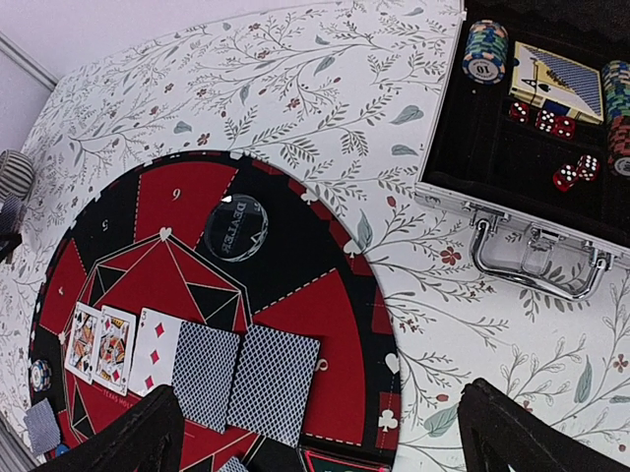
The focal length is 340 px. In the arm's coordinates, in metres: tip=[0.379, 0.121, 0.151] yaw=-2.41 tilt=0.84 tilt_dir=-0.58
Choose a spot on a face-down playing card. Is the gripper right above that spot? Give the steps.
Face-down playing card: pixel (277, 363)
Spot straight below the gripper: (376, 377)
Error right in the picture ≈ -0.075 m
Error up in the picture ≈ 0.011 m
Picture right, in the arm's axes = (cos(yaw), sin(yaw)) = (cos(-2.41), sin(-2.41)) = (-0.744, -0.668)
Picture up, in the arm's axes = (-sin(yaw), cos(yaw)) = (0.668, -0.744)
Move = error right × picture right + error up × picture up = -0.075 × (-0.744, -0.668) + 0.011 × (0.668, -0.744) = (0.063, 0.042) m
New position = tip + move = (0.379, 0.121) + (0.063, 0.042) = (0.442, 0.163) m
Distance to move = √(0.063² + 0.042²) = 0.076 m
Lined up (within 0.02 m)? 0.076 ≥ 0.02, so no
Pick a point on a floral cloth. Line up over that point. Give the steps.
Floral cloth: pixel (327, 90)
Spot straight below the gripper: (376, 377)
Error right in the picture ≈ -0.026 m
Error up in the picture ≈ 0.264 m
Picture right, in the arm's axes = (cos(yaw), sin(yaw)) = (cos(-2.41), sin(-2.41)) = (-0.744, -0.668)
Picture up, in the arm's axes = (-sin(yaw), cos(yaw)) = (0.668, -0.744)
Move = error right × picture right + error up × picture up = -0.026 × (-0.744, -0.668) + 0.264 × (0.668, -0.744) = (0.196, -0.179) m
New position = tip + move = (0.379, 0.121) + (0.196, -0.179) = (0.575, -0.058) m
Distance to move = √(0.196² + (-0.179)²) = 0.265 m
Already lined up (within 0.02 m)? 0.265 ≥ 0.02, so no
